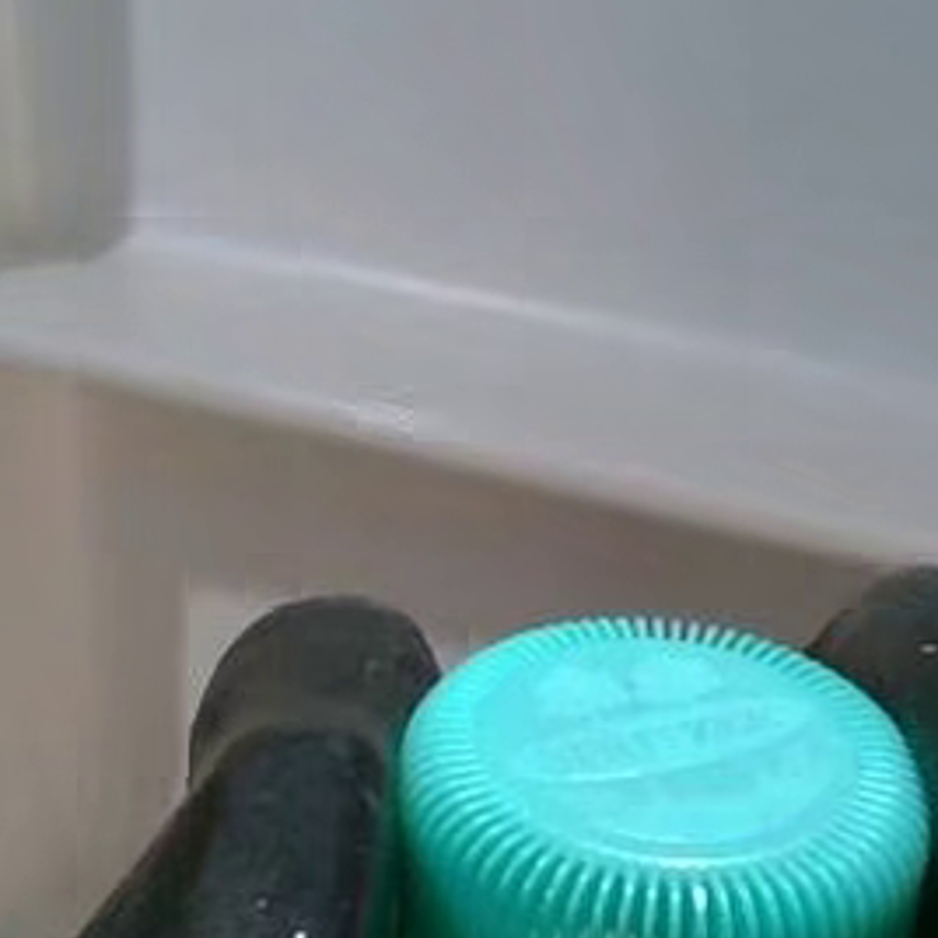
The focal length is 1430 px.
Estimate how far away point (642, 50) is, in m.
0.296
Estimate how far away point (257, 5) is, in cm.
32.0
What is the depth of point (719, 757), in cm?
7.7
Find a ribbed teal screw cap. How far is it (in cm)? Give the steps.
Location: (659, 820)
Edge pixels: (411, 889), (915, 889)
Apparent span = 915 - 411 = 504 px
True span ≈ 2.6 cm
Depth = focal length × true span / apparent span = 1430 × 2.6 / 504 = 7.4 cm
